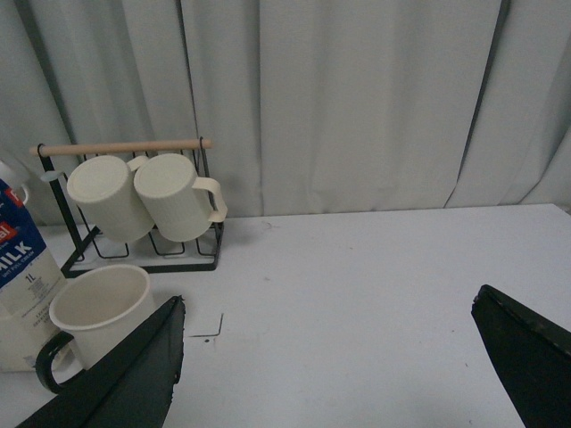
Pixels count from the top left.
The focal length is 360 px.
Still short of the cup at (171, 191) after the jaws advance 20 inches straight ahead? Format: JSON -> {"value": false}
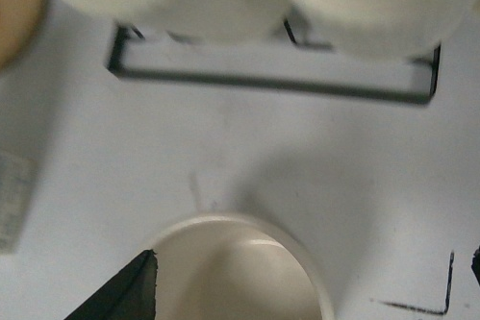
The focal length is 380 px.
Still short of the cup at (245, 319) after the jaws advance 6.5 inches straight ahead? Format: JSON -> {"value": false}
